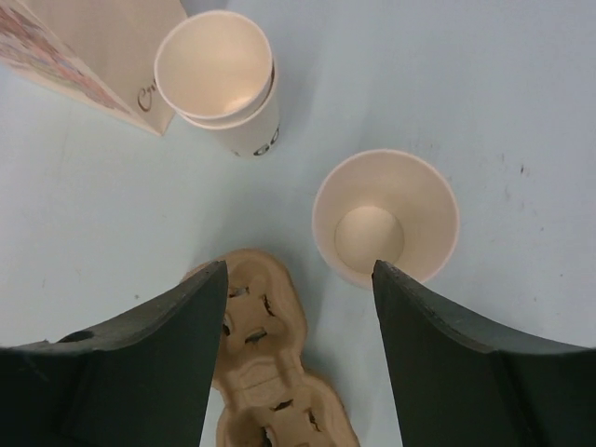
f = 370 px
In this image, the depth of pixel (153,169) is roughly 389 millimetres.
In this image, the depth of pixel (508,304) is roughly 336 millimetres.
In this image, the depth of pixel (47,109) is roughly 414 millimetres.
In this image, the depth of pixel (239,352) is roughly 326 millimetres.
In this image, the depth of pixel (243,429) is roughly 295 millimetres.
